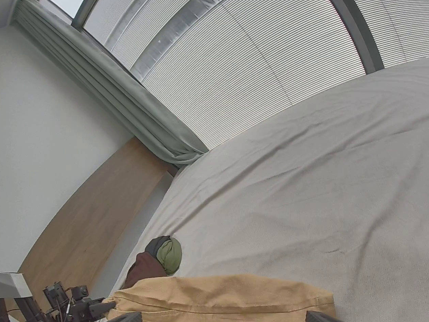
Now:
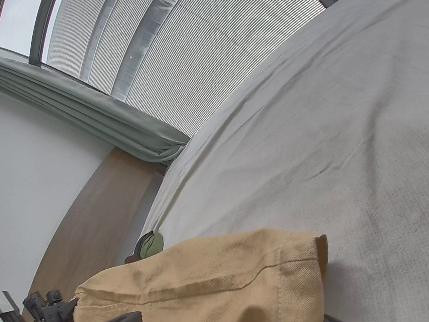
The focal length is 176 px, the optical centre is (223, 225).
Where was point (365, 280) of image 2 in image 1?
[344, 314]
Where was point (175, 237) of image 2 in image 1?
[200, 251]
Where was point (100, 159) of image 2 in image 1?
[117, 145]
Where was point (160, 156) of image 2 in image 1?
[176, 158]
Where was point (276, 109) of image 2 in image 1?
[308, 179]
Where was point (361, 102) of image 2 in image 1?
[369, 212]
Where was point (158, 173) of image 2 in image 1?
[169, 173]
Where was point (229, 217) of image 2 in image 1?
[263, 256]
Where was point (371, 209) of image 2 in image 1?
[354, 282]
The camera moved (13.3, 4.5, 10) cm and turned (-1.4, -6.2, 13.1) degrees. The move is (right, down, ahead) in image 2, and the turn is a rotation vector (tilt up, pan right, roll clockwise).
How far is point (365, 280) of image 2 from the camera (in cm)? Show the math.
In image 1: (344, 314)
Lens distortion: too large to triangulate
Depth by eye: about 9.5 cm
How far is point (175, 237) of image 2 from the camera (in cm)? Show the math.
In image 1: (200, 251)
Lens distortion: small
With the camera's turn undone = (200, 251) rotated by (1.4, 6.2, -13.1) degrees = (225, 249)
Shift in x = 225 - 175 = 50 px
Pixels from centre = 225 - 223 = 2 px
Depth = (focal length * move right - pixels from centre * move ahead) / shift = (176 * 13.3 - 2 * 10) / 50 = (2340.8 - 20) / 50 = 2320.8 / 50 = 46.4 cm
